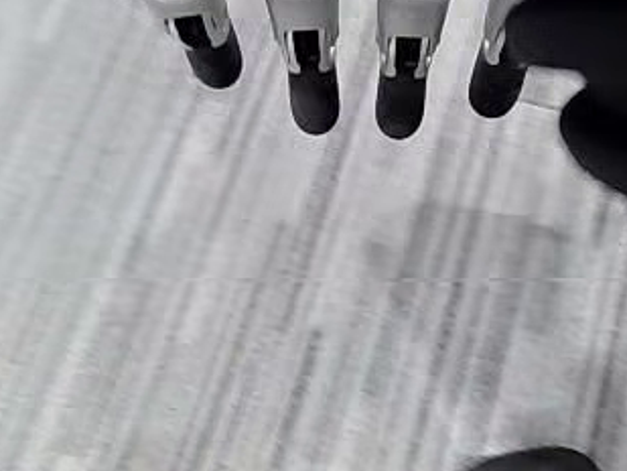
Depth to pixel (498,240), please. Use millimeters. 549 mm.
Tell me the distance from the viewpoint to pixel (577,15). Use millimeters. 62 mm.
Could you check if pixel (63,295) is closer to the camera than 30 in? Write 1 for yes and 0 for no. 1
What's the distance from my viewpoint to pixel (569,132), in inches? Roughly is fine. 3 in.
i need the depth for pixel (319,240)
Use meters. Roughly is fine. 0.57 m.
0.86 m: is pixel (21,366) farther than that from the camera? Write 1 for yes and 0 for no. 0
